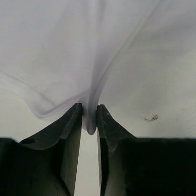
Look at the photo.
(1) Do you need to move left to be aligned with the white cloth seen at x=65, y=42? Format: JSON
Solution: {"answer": true}
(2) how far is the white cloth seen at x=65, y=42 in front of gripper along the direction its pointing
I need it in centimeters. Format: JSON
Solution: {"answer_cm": 6.2}
